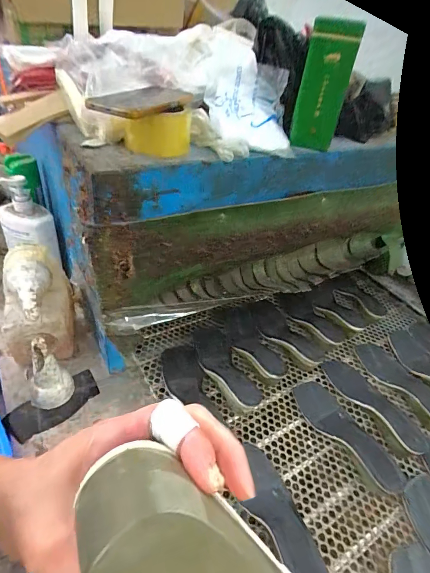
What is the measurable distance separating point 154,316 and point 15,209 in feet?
1.210

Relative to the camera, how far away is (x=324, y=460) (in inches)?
24.01

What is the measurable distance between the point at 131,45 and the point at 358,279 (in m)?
0.769

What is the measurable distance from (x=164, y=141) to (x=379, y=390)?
65.9 cm

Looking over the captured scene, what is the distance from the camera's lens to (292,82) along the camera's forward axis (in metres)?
0.591

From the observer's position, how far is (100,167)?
0.428 metres

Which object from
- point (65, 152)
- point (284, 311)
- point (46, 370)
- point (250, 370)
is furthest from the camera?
point (284, 311)

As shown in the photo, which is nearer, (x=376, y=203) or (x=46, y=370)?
(x=46, y=370)

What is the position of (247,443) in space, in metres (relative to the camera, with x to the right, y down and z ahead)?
(0.058, 0.283, 0.618)

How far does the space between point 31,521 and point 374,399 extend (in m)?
0.712

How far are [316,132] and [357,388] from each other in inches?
20.59

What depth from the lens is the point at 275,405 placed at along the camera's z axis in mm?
685

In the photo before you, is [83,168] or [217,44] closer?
[83,168]

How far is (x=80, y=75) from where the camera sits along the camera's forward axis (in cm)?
53.3

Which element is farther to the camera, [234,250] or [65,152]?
[234,250]

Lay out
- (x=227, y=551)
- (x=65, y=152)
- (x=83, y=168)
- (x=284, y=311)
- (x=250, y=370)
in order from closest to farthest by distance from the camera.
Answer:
(x=227, y=551) < (x=83, y=168) < (x=65, y=152) < (x=250, y=370) < (x=284, y=311)

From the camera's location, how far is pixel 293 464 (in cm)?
60.0

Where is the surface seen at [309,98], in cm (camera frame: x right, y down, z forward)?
(15.2, -30.1, 54.9)

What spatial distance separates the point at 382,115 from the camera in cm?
67.6

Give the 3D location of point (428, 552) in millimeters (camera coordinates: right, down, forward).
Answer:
(320, 400, 514)

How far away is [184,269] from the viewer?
586 mm

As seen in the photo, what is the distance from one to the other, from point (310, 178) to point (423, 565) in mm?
622

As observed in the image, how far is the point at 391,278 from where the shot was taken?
101.1 centimetres
